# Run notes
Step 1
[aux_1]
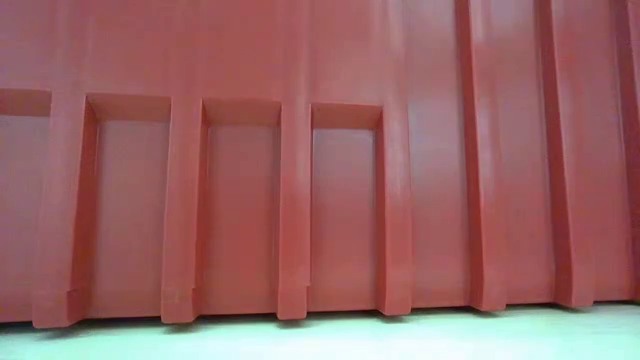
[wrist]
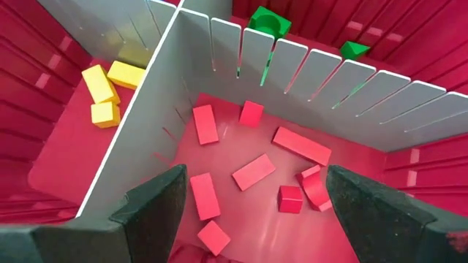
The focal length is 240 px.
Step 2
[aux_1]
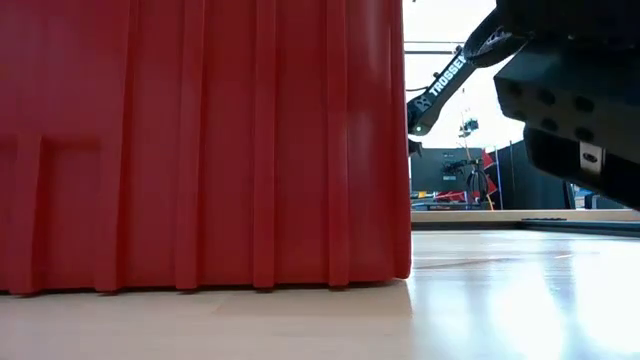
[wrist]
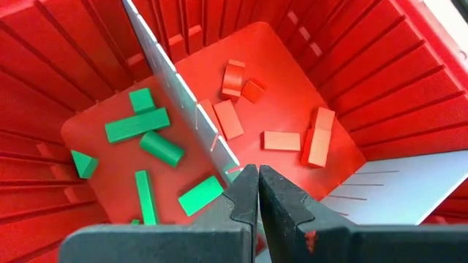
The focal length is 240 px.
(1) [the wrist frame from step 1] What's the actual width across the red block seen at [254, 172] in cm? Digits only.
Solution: 2.9
